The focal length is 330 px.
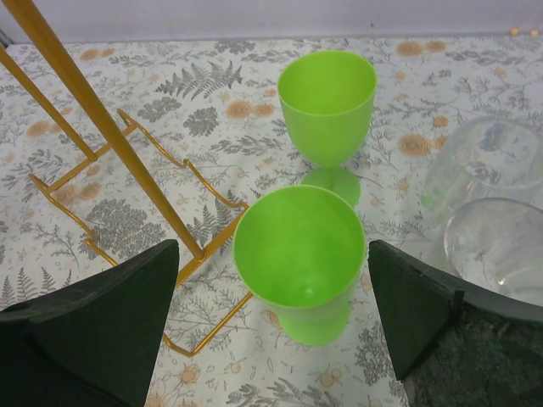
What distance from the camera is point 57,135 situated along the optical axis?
55.4 cm

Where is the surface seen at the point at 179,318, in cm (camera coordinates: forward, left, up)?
(36.2, 10.4, -12.2)

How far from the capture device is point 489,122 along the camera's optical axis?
215 mm

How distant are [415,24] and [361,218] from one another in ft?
1.28

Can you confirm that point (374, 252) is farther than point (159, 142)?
No

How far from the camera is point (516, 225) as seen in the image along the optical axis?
0.489 feet

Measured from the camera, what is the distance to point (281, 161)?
45.3 centimetres

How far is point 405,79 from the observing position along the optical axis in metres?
0.50

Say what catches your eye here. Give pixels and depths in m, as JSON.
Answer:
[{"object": "bowl", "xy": [299, 246], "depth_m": 0.275}]

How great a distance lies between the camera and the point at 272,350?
13.02 inches

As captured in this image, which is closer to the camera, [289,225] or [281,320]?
[289,225]

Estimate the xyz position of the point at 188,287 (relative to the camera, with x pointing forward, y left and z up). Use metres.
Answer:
(0.379, 0.098, -0.091)

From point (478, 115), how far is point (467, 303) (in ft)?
1.49

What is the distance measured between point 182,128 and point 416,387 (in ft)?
1.60

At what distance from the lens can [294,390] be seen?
310 millimetres

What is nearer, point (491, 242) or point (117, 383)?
point (117, 383)

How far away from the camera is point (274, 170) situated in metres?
0.45

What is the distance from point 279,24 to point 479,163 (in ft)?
1.70
